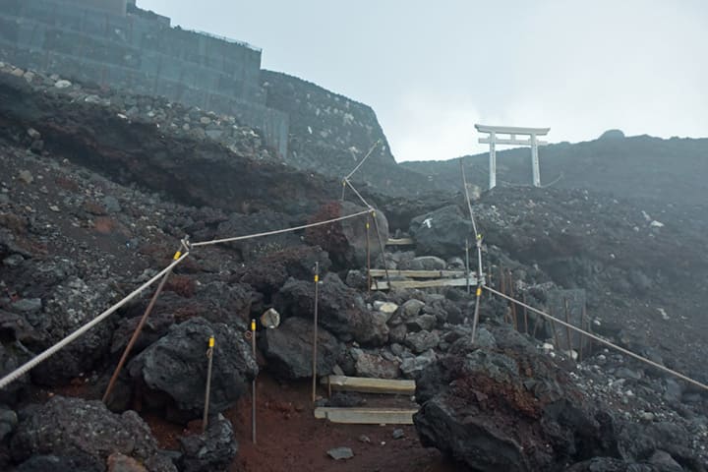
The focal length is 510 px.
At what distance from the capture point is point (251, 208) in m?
11.7

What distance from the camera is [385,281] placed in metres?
9.02

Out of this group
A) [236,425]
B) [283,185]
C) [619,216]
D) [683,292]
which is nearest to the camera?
[236,425]

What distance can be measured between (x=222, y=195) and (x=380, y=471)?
8457 millimetres

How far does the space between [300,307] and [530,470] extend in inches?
145

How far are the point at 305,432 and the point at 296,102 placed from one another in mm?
21536

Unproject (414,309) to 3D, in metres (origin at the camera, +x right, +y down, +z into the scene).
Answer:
(0.94, 1.14, 7.90)

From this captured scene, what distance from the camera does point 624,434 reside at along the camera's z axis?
537 cm

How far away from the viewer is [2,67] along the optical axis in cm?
1545

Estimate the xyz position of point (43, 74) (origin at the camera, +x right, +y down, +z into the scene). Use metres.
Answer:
(-10.13, -5.28, 16.61)

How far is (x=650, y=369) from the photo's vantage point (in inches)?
363

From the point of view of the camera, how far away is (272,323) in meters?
6.60

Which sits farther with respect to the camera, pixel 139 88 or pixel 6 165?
pixel 139 88

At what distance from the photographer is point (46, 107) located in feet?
35.1

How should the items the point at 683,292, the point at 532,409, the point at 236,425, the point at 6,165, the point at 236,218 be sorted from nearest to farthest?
the point at 532,409 → the point at 236,425 → the point at 6,165 → the point at 236,218 → the point at 683,292

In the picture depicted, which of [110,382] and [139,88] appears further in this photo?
[139,88]

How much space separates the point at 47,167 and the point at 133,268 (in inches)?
129

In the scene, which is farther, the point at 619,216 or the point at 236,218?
the point at 619,216

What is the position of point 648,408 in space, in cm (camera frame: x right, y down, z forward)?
(441, 258, 761)

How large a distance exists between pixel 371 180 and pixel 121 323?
1755 centimetres

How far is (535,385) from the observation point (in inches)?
169

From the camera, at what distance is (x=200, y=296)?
21.1ft

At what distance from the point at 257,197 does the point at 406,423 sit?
754 cm
